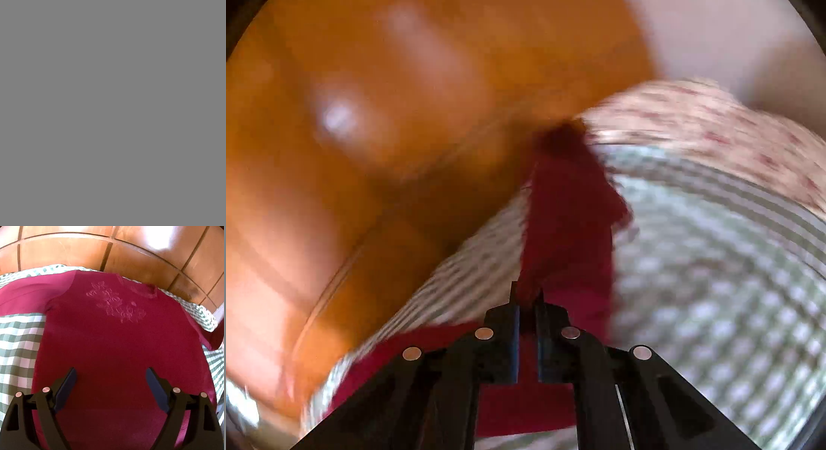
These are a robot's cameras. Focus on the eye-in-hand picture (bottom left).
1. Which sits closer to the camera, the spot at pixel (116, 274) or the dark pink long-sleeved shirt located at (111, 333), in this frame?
the dark pink long-sleeved shirt located at (111, 333)
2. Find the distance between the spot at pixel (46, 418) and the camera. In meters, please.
0.040 m
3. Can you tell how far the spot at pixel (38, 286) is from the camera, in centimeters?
18.4 cm
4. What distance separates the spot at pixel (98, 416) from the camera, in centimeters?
9.9 cm
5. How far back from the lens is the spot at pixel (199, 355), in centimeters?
22.0 cm
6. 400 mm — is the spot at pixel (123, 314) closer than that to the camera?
yes
